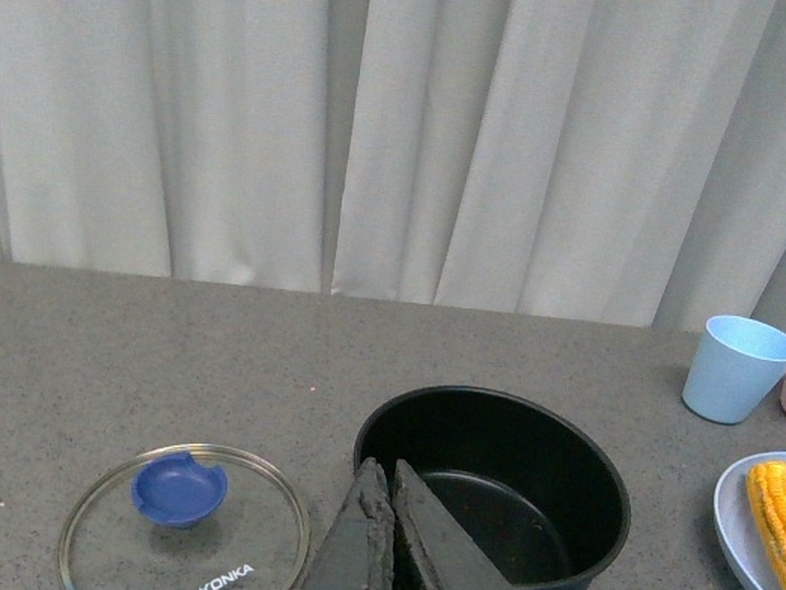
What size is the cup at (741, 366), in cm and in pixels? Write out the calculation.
Real size ≈ 10.6 cm
Opposite edges: (721, 422), (758, 322)
Size in pixels = sqrt((758 - 721)^2 + (422 - 322)^2) = 107 px
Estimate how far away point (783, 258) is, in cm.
67.5
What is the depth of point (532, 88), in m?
0.562
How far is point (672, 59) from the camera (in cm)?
55.4
